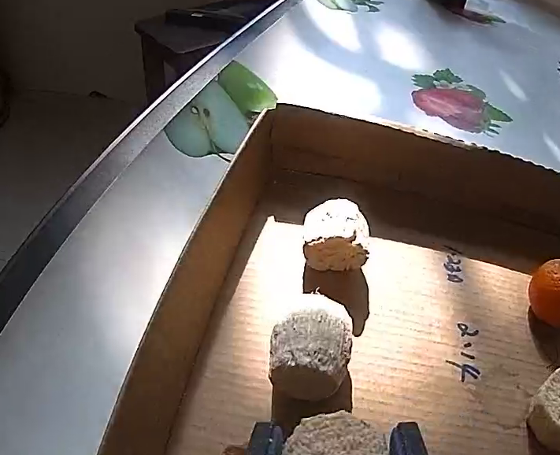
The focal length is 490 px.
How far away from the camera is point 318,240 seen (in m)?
0.19

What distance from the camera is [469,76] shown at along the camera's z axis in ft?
1.19

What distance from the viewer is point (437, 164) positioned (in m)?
0.23

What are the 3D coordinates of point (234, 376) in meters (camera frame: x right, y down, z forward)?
(-0.017, 0.054, 0.172)

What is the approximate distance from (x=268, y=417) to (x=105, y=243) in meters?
0.10

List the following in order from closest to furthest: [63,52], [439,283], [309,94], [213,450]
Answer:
[213,450]
[439,283]
[309,94]
[63,52]

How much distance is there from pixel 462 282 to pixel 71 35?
66.04 inches

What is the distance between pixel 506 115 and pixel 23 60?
1815 millimetres

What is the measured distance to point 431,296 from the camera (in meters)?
0.20

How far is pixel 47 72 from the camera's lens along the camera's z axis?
5.326 feet

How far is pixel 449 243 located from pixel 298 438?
0.14 meters

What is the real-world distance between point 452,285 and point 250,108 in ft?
0.50

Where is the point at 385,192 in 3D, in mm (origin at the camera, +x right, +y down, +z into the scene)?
(53, -18, 243)

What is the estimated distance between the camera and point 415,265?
0.21 m

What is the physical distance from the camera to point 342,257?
19.5cm

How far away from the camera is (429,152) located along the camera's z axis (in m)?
0.23

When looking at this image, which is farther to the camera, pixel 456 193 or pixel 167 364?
pixel 456 193

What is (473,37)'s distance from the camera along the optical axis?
0.43 meters

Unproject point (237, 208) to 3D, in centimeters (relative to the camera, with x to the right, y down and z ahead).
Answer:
(-1.8, -0.9, 21.0)

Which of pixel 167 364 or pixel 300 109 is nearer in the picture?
pixel 167 364

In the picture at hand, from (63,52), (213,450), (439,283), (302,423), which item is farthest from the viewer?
(63,52)

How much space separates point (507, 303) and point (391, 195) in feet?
0.26

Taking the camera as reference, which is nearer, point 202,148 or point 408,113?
point 202,148
